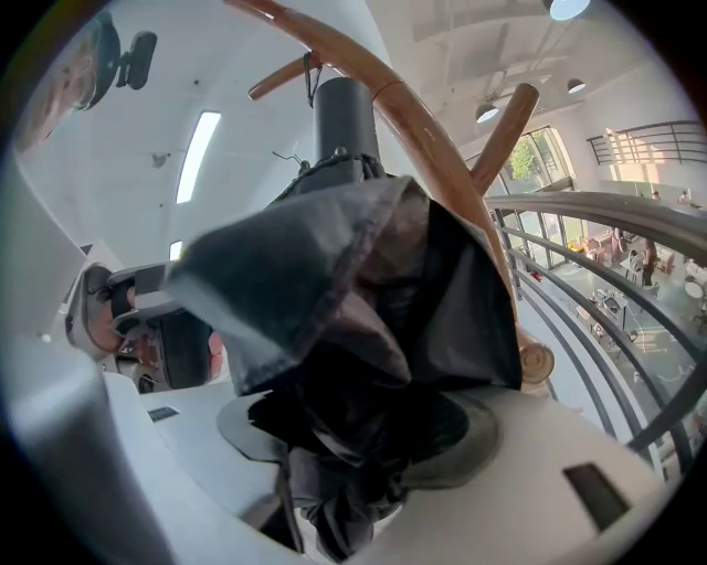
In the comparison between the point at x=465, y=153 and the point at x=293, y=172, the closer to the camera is the point at x=293, y=172.
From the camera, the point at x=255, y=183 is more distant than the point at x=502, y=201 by 4.6 ft.
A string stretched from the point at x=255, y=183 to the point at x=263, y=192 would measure 0.7 ft.
